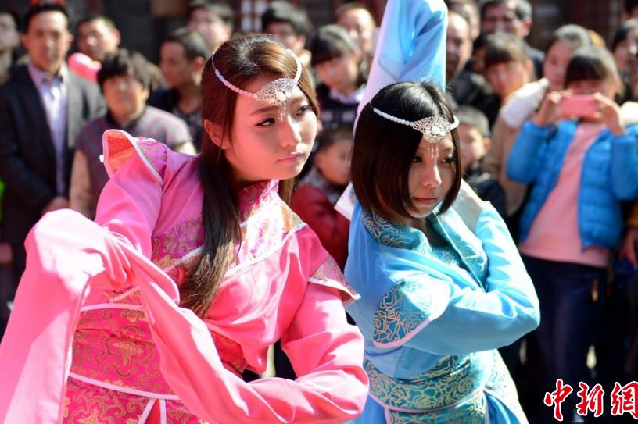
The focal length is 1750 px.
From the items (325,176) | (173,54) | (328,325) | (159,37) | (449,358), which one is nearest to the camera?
(328,325)

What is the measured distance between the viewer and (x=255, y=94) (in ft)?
11.0

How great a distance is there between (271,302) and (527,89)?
446 centimetres

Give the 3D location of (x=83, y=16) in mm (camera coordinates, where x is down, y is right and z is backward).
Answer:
(-1284, -1542, -11434)

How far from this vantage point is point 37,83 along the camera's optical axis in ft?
27.0

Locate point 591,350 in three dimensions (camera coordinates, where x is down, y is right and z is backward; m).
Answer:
(0.68, 1.33, -8.54)

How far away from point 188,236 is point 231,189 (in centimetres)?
20

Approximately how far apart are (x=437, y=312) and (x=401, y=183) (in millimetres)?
302

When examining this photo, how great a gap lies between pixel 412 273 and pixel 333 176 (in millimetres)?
3275

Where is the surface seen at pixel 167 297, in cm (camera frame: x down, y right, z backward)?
(14, -26, -295)

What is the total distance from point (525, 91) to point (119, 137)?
433 cm

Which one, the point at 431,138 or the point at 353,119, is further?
the point at 353,119

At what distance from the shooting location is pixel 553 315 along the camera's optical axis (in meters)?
6.86

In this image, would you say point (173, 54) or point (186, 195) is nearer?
point (186, 195)

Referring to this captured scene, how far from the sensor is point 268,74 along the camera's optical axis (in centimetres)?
339

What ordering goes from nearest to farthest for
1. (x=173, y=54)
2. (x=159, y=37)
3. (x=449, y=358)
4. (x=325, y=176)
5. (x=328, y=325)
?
1. (x=328, y=325)
2. (x=449, y=358)
3. (x=325, y=176)
4. (x=173, y=54)
5. (x=159, y=37)

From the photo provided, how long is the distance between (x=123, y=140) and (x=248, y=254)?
353mm

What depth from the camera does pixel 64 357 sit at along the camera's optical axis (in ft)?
9.36

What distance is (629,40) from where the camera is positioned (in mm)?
8871

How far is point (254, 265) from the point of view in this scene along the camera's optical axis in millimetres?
3350

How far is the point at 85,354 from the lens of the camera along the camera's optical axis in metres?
3.37

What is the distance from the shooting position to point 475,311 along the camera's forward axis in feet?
12.3

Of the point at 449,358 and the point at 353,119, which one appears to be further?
the point at 353,119
